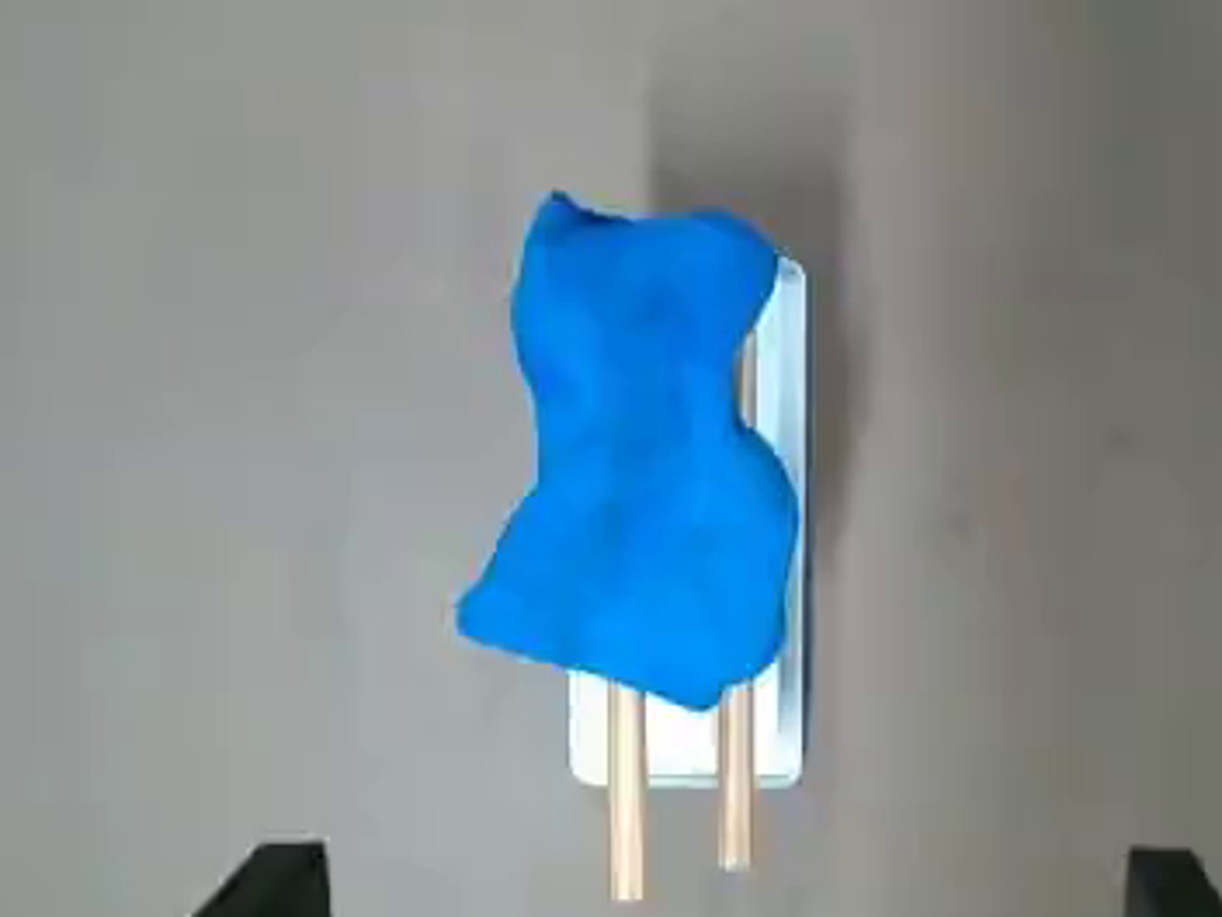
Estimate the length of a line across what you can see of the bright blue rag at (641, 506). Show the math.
Real size: about 15.6 cm
Endpoints: (611, 679), (692, 217)
Size in pixels = sqrt((692 - 611)^2 + (679 - 217)^2) = 469 px
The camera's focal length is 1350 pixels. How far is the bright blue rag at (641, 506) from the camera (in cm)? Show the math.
Depth = focal length * real size / size in pixels = 1350 * 15.6 / 469 = 44.9 cm
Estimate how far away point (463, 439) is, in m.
0.604
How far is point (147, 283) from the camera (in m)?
0.596
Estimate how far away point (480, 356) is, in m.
0.601
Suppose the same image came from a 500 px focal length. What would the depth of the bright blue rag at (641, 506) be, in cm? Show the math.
Depth = focal length * real size / size in pixels = 500 * 15.6 / 469 = 16.6 cm
